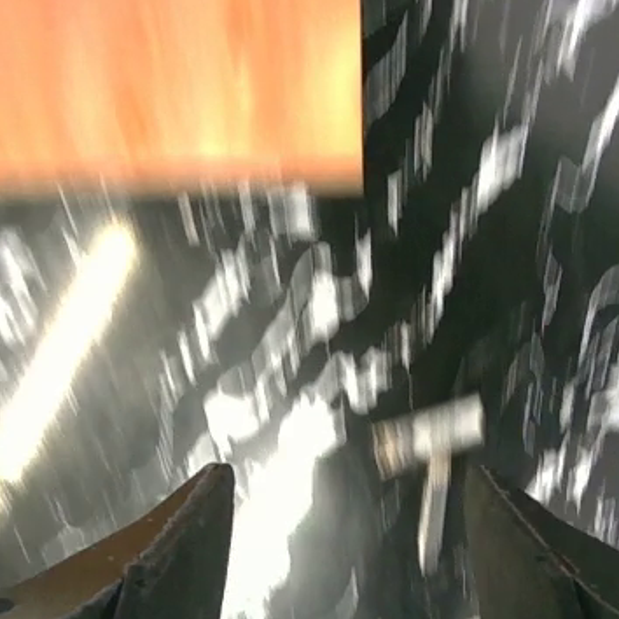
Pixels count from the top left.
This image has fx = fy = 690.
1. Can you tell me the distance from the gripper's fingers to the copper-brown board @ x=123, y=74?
The Euclidean distance from the gripper fingertips to the copper-brown board is 10.2 inches.
